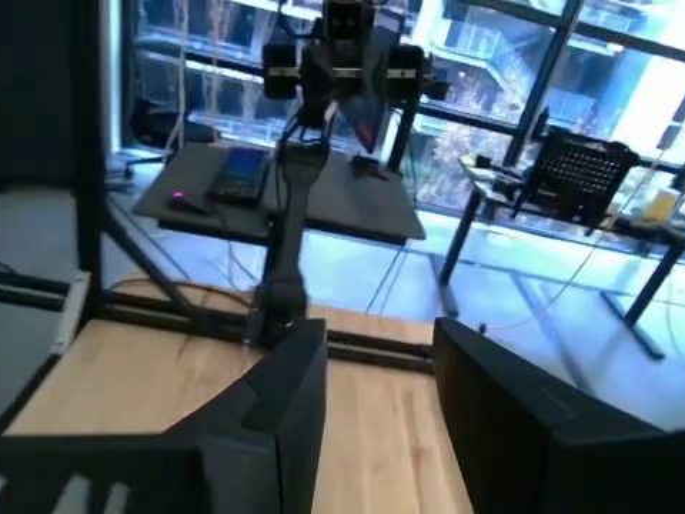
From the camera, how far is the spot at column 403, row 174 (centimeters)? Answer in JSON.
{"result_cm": 173.1}

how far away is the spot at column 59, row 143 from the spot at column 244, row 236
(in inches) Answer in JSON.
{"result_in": 92.7}

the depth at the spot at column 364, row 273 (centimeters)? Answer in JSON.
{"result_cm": 314.8}

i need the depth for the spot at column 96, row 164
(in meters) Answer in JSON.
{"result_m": 0.762}

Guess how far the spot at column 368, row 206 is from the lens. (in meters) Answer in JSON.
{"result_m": 1.394}

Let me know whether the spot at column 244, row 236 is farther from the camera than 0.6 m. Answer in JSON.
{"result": true}

